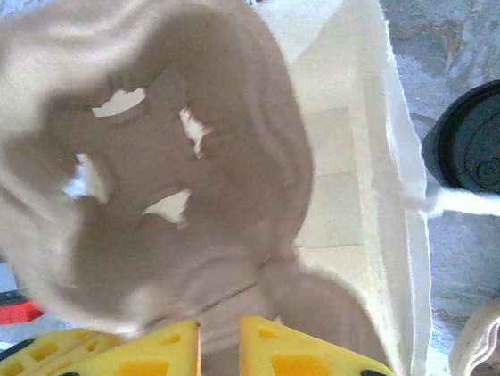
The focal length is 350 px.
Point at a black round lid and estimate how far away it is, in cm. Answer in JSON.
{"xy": [467, 129], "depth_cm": 22.3}
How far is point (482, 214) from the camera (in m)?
0.328
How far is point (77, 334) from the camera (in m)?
0.150
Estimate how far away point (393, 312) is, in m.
0.362
